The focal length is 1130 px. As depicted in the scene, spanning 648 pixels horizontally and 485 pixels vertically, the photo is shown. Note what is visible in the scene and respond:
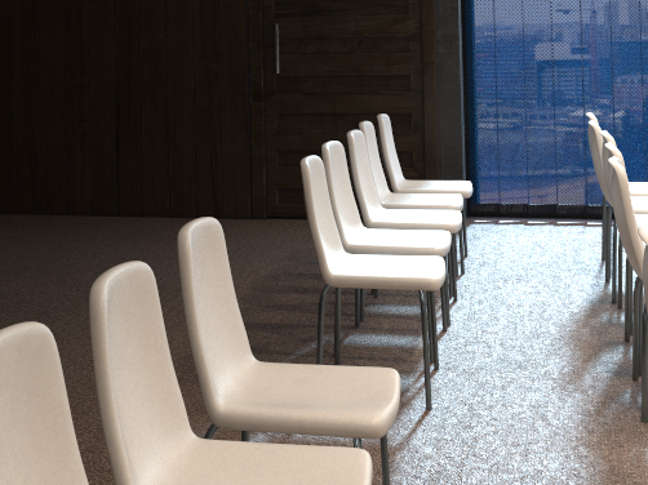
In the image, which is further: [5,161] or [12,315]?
[5,161]

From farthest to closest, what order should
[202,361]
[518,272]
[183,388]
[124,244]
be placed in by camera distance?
[124,244] > [518,272] > [183,388] > [202,361]

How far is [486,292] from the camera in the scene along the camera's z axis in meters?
6.32

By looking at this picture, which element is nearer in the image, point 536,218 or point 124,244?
point 124,244

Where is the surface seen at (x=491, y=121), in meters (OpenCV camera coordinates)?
(1.24, -0.89, 8.51)

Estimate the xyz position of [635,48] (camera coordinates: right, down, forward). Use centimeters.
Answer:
(225, -139, 823)

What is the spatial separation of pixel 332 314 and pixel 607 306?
1382 millimetres

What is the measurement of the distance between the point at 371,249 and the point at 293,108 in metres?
3.65

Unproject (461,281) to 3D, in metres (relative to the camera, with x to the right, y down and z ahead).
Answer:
(0.76, 0.20, 6.57)

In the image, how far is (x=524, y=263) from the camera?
7.04 meters

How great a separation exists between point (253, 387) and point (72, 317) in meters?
2.83

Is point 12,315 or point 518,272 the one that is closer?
point 12,315

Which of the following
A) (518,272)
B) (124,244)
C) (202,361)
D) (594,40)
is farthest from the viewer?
(594,40)

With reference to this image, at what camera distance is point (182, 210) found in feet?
28.9

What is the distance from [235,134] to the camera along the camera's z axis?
8.62 m

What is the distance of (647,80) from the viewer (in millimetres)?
8236

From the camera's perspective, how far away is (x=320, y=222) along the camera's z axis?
4737 mm

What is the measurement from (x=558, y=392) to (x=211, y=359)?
77.6 inches

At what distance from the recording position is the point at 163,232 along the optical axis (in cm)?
819

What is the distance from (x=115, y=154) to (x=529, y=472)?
5.62m

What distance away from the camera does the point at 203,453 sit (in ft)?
8.75

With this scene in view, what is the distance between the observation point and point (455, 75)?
8.26 m

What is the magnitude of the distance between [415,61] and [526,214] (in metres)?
1.42
